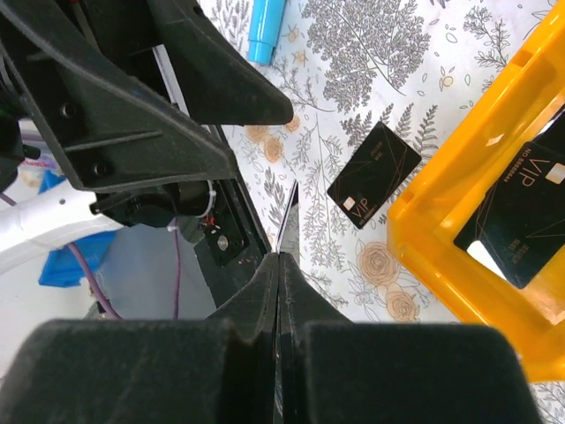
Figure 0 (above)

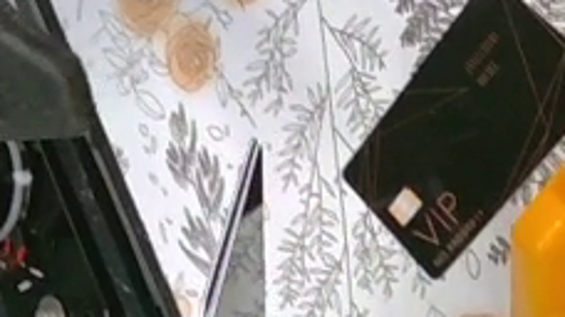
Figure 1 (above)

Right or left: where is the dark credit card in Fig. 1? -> Right
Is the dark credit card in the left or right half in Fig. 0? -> Right
